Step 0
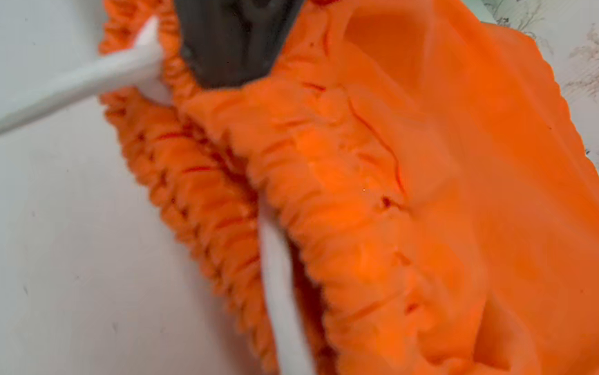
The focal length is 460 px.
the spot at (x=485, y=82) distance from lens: 39.6 centimetres.
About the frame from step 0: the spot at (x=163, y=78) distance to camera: 8.6 centimetres.
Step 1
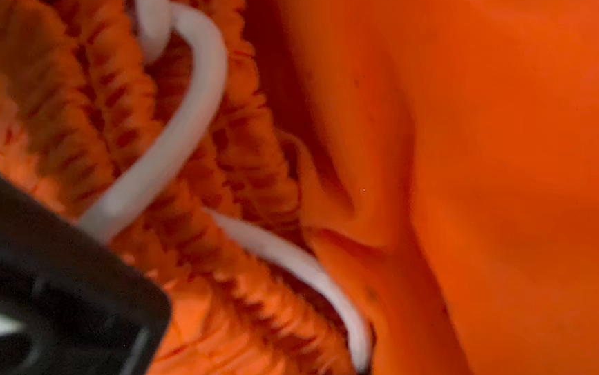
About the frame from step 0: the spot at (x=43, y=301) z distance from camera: 14.9 centimetres.
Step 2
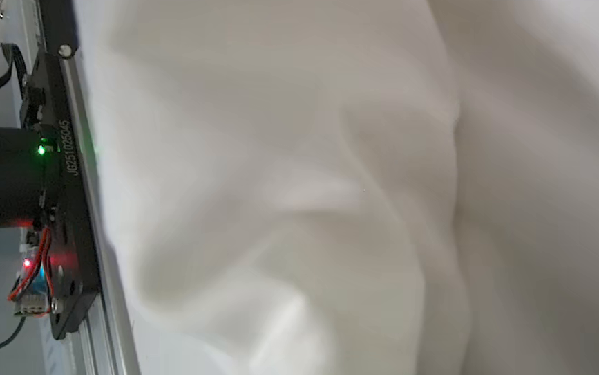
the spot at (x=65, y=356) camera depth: 29.5 centimetres.
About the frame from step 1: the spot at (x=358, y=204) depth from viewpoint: 9.2 centimetres.
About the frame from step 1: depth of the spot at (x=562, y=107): 7.4 centimetres.
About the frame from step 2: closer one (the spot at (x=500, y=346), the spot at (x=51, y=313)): The spot at (x=500, y=346).
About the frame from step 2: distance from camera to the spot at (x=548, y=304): 8.5 centimetres.
